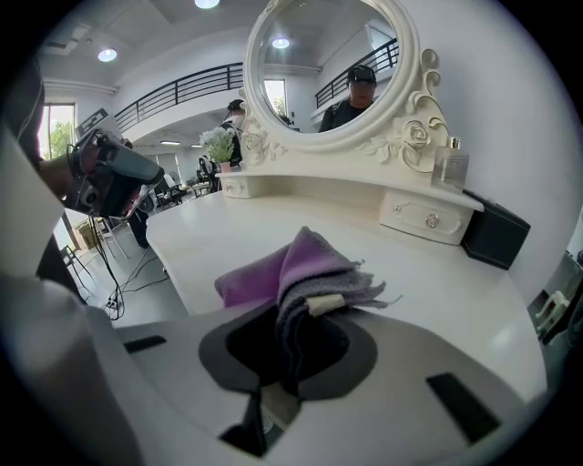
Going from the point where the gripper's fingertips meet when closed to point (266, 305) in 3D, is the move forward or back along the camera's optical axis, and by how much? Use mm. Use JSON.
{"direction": "back", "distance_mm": 23}

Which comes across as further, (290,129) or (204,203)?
(204,203)

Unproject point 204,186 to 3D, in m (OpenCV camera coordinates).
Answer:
(-2.295, -1.171, 3.250)

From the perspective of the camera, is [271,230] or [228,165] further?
[228,165]

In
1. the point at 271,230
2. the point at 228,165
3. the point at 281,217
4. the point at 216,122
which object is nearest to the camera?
the point at 271,230

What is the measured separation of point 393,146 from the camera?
0.24 metres

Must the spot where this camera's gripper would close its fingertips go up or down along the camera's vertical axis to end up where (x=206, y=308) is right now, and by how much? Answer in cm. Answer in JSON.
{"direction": "down", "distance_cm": 3.3}

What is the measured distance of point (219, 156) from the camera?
0.51 meters

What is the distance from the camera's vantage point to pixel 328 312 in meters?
0.07

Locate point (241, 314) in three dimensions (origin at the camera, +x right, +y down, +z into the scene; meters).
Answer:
(-0.028, 0.050, 0.071)

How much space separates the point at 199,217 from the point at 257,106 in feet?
1.38

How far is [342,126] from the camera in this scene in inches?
11.14

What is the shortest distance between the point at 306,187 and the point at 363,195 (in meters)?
0.18

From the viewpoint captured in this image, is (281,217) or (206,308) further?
(281,217)

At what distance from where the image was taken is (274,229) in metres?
0.26

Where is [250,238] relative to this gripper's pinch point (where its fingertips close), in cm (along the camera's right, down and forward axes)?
(-6.3, -3.7, 13.2)

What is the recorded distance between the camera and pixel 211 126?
3.28 meters

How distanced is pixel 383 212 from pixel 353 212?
7.6cm

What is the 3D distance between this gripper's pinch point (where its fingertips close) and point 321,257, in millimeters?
45

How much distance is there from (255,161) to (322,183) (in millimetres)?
284

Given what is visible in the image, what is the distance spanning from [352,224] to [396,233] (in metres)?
0.09

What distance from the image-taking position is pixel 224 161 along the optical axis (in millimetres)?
533

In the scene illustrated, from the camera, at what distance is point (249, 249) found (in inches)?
8.38

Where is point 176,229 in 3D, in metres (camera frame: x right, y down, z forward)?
(-0.291, 0.000, 0.292)

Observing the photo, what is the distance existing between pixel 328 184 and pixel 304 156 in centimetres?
11.3

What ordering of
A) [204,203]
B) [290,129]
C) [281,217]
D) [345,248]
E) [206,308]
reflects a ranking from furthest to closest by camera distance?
[204,203] > [290,129] > [281,217] > [345,248] > [206,308]

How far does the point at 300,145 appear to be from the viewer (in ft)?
1.21
